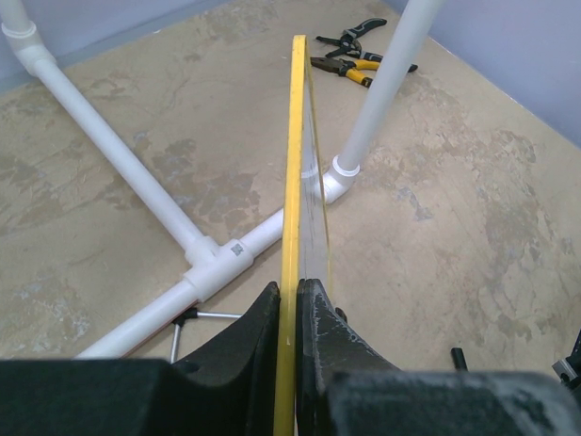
What's the camera's distance to point (56, 34)?
A: 231 centimeters
B: 483 centimeters
C: 111 centimeters
D: 53 centimeters
D
Checking: how far is point (315, 72) from my camera right now?
A: 29 centimeters
B: 62 centimeters
C: 132 centimeters
B
Can you tell how far point (88, 211) is from the camera?
A: 81 centimeters
B: 44 centimeters
B
Please tell me the depth of point (236, 340) as seen from the camera.
A: 5 centimeters
B: 9 centimeters
B
what's the real distance point (56, 34) to point (573, 375)
A: 64 centimeters
B: 126 centimeters
C: 17 centimeters
D: 33 centimeters
A
Tell me: point (22, 298) or point (464, 145), which is nearer the camera?
A: point (464, 145)
B: point (22, 298)
B
How much distance lies between point (88, 211) and point (315, 72), point to point?
A: 38 centimeters
B: 213 centimeters
C: 120 centimeters
D: 67 centimeters
A
